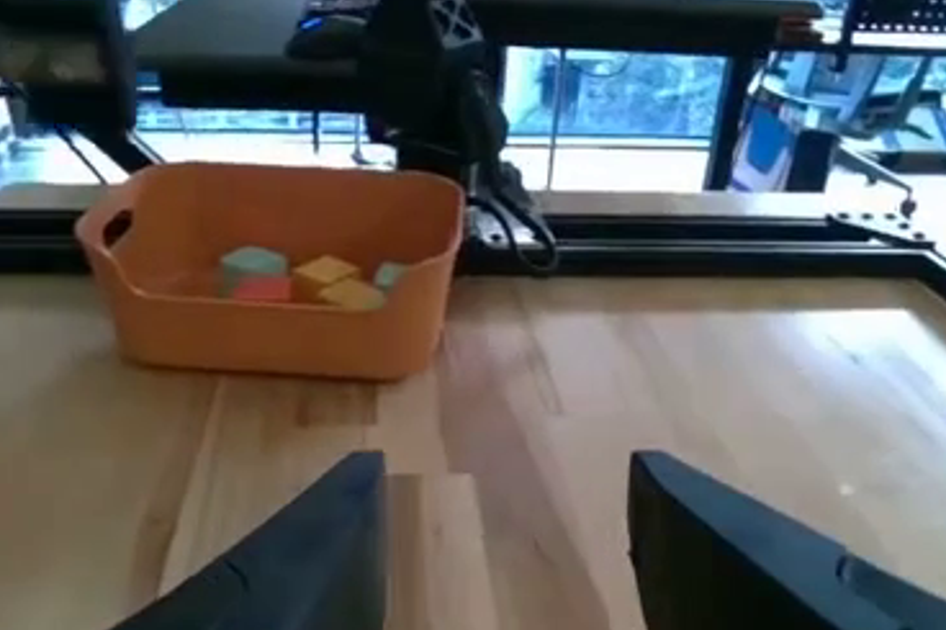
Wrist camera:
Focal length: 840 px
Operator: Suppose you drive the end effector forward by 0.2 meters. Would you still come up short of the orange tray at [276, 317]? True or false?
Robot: True
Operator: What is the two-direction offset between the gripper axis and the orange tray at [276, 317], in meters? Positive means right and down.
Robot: [-0.097, 0.086]
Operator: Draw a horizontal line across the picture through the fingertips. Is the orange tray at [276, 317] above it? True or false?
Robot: True
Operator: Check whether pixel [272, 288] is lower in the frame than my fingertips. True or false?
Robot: False
